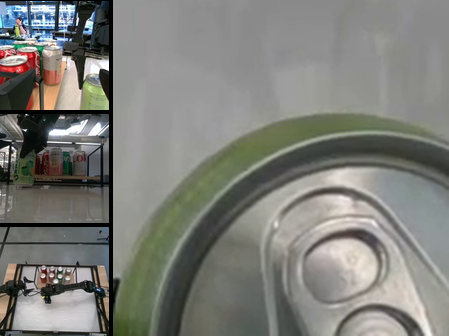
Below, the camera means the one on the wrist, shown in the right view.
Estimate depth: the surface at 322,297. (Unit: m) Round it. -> 0.08 metres
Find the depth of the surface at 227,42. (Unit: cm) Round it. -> 22 centimetres
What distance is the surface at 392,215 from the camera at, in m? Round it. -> 0.09 metres
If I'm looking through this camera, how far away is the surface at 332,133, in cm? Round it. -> 9 centimetres
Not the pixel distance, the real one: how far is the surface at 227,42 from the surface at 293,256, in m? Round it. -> 0.15 metres
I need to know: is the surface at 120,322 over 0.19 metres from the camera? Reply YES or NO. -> NO
